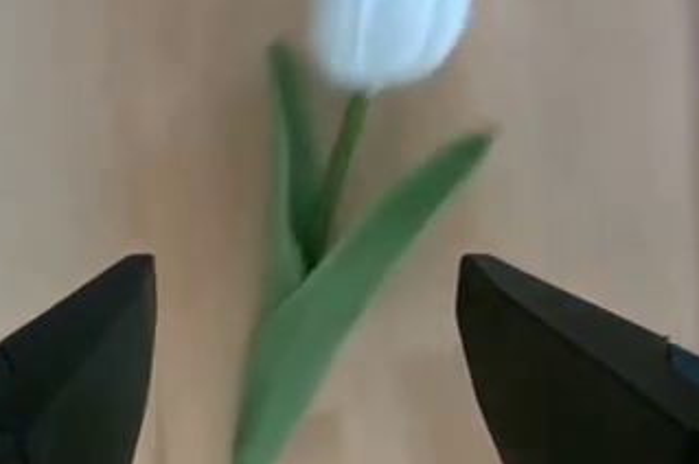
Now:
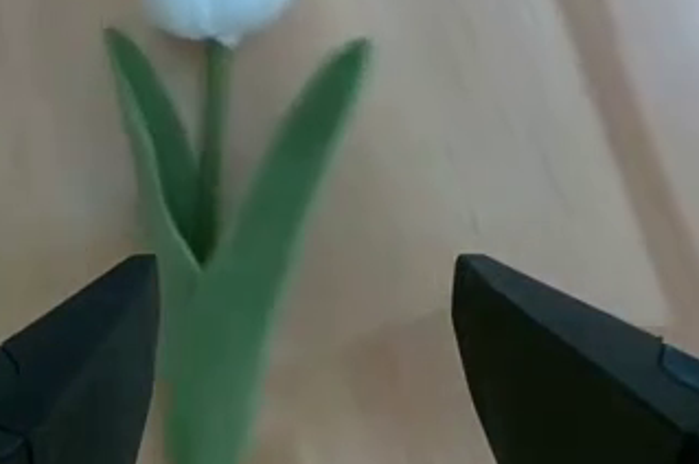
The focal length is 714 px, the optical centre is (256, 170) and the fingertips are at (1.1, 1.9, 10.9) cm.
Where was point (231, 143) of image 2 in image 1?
[354, 172]
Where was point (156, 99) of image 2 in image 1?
[301, 119]
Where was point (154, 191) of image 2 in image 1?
[280, 199]
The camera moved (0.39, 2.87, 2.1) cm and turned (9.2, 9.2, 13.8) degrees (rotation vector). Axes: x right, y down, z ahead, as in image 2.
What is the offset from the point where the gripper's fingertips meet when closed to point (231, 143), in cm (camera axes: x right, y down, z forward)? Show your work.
Match in image 1: (354, 172)
Lens distortion: small
Without the rotation = (354, 172) rotated by (-9.2, -9.2, -13.8) degrees = (252, 276)
Parallax in y = 276 − 143 = 133 px
Pixels from centre = 276 − 170 = 106 px
Depth = (focal length × move down − pixels from centre × move ahead) / parallax = (714 × 2.87 − 106 × 2.1) / 133 = (2049.18 − 222.6) / 133 = 1826.58 / 133 = 13.7 cm
Right of the camera = (x − centre x) × depth / focal length = (231 − 256) × 13.7 / 714 = -0.5 cm
Down from the camera = (y − centre y) × depth / focal length = (143 − 170) × 13.7 / 714 = -0.5 cm
From the fingertips = (right, down, depth) − fingertips = (-0.5, -0.5, 13.7) − (1.1, 1.9, 10.9) = (-1.6, -2.4, 2.8) cm
Between the fingers? no
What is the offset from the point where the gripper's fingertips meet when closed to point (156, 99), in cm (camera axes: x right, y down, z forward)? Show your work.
Match in image 1: (301, 119)
Lens distortion: small
Without the rotation = (301, 119) rotated by (-9.2, -9.2, -13.8) degrees = (187, 238)
Parallax in y = 238 − 99 = 139 px
Pixels from centre = 238 − 170 = 68 px
Depth = (focal length × move down − pixels from centre × move ahead) / parallax = (714 × 2.87 − 68 × 2.1) / 139 = (2049.18 − 142.8) / 139 = 1906.38 / 139 = 13.7 cm
Right of the camera = (x − centre x) × depth / focal length = (156 − 256) × 13.7 / 714 = -1.9 cm
Down from the camera = (y − centre y) × depth / focal length = (99 − 170) × 13.7 / 714 = -1.4 cm
From the fingertips = (right, down, depth) − fingertips = (-1.9, -1.4, 13.7) − (1.1, 1.9, 10.9) = (-3.0, -3.3, 2.8) cm
Between the fingers? no
